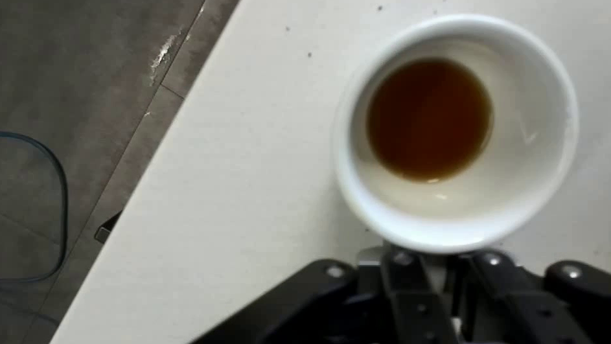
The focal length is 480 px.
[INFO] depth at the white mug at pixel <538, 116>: 13.4 cm
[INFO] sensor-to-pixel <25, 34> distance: 102.2 cm
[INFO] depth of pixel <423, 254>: 13.5 cm
